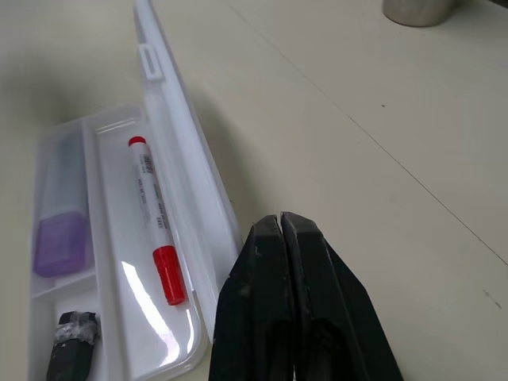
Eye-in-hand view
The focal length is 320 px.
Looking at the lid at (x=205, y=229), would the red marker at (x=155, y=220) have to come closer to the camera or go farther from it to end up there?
Closer.
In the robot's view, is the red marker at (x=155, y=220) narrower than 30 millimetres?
Yes.
